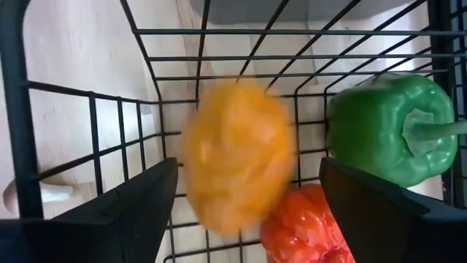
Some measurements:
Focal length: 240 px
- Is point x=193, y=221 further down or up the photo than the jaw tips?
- Down
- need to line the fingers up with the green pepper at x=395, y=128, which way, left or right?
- Right
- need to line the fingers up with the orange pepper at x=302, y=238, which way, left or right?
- Right
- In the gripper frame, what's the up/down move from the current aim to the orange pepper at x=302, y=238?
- 2.5 in down
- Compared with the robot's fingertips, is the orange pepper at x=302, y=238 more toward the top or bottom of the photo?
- Bottom
